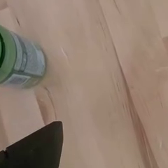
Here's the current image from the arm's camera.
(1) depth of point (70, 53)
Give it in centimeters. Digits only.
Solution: 23.0
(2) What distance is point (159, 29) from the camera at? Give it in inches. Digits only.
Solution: 8.4
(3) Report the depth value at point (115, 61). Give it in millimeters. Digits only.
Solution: 220
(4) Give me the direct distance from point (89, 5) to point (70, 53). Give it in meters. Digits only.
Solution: 0.052
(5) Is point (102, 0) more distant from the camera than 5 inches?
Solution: yes
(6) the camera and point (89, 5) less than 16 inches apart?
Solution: yes
